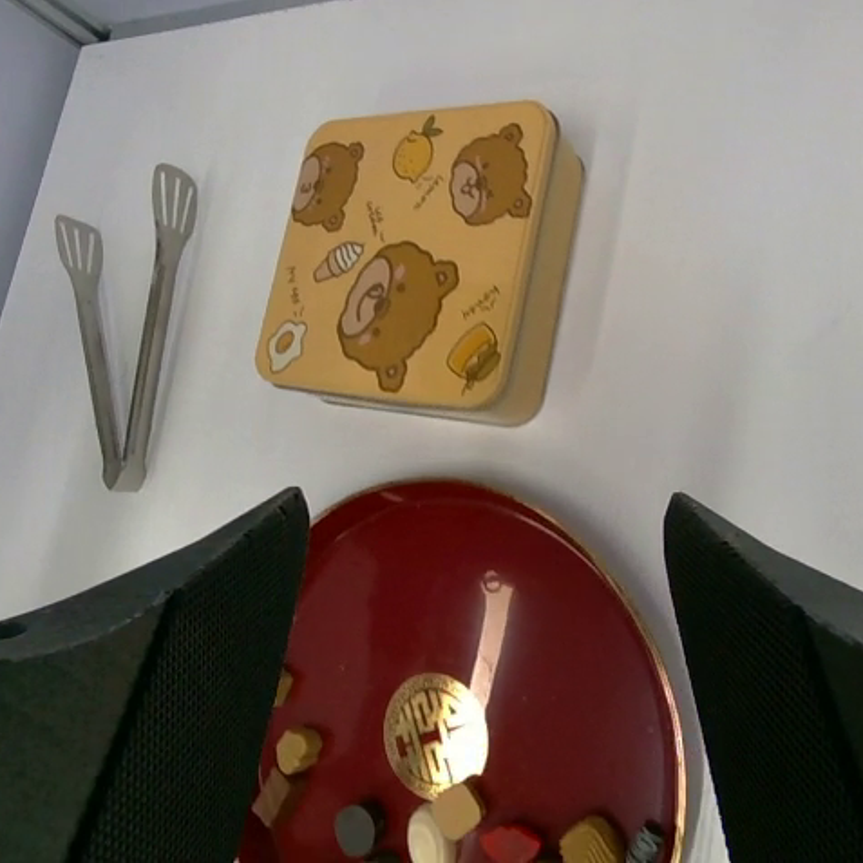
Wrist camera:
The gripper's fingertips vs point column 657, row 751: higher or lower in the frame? Higher
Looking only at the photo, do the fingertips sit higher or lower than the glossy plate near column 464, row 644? Higher
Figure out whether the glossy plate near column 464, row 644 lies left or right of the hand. Left
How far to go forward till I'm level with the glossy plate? About 8.9 centimeters
